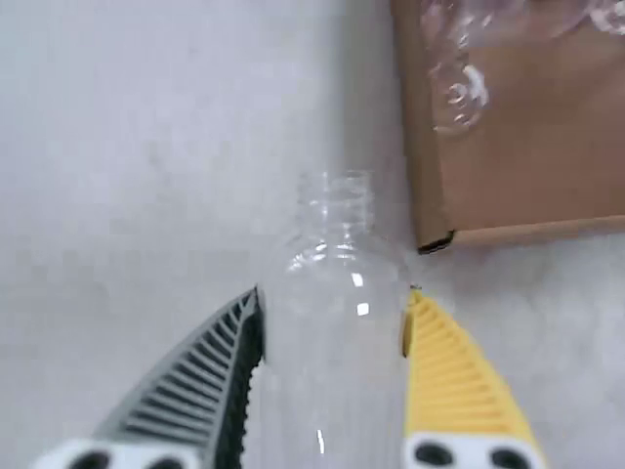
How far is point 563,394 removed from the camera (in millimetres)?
212

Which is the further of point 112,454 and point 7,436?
point 7,436

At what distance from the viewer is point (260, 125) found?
23.0 centimetres

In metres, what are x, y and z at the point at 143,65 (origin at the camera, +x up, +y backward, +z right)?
(0.091, -0.236, -0.091)

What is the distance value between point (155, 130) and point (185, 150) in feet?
0.06

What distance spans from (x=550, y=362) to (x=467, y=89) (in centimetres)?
14.5

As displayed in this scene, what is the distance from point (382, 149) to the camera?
0.23 meters

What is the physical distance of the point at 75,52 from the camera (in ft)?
0.77

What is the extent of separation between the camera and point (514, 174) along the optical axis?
0.23 m

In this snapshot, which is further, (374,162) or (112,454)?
(374,162)

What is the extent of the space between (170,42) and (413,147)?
142 millimetres

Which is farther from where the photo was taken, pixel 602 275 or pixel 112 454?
pixel 602 275

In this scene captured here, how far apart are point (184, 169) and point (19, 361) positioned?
0.12m

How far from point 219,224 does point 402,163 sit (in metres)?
0.10

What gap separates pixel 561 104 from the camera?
236 millimetres

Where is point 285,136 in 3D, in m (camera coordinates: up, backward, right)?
(0.052, -0.229, -0.015)

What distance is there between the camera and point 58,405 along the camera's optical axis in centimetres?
20.7

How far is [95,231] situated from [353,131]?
140 mm

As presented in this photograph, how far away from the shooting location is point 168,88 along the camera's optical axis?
234mm

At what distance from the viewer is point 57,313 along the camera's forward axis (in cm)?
21.4

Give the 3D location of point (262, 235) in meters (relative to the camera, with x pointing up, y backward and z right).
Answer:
(0.000, -0.221, -0.026)
